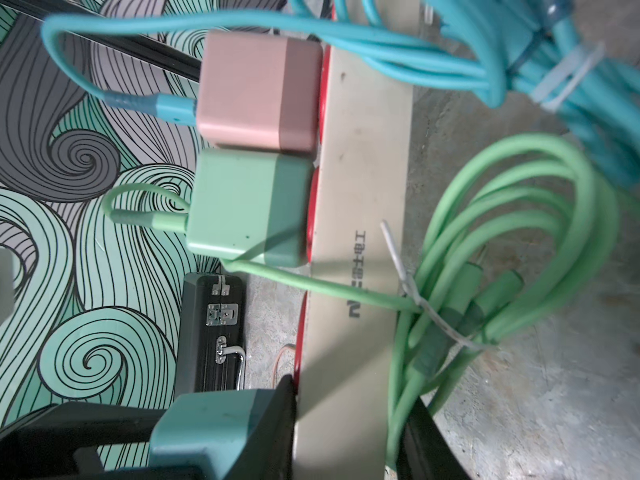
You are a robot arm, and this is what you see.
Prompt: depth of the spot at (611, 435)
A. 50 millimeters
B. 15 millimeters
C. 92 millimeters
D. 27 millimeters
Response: C

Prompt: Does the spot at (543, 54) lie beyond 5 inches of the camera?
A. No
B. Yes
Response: A

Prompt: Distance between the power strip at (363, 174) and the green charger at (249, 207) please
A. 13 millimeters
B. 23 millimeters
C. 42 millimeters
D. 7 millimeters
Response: C

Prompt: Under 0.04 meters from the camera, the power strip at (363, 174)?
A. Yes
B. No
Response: B

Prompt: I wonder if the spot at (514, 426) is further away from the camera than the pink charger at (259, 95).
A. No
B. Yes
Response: B

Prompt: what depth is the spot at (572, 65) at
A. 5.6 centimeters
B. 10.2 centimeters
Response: A

